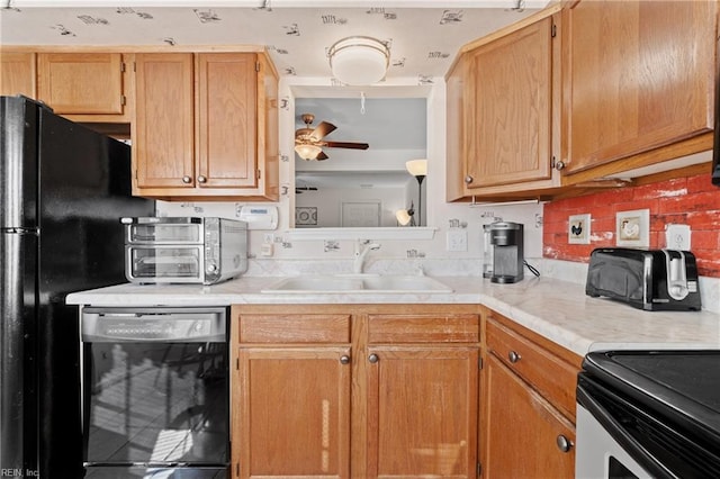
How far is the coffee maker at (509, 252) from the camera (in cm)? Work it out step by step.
Endpoints: (506, 221), (508, 283)
Real size ~ 31.0 cm
Apparent size = sqrt((508 - 506)**2 + (283 - 221)**2) = 62 px
Focal length ~ 340 px
Distance = focal length * real size / apparent size = 340 * 31.0 / 62 = 170.0 cm
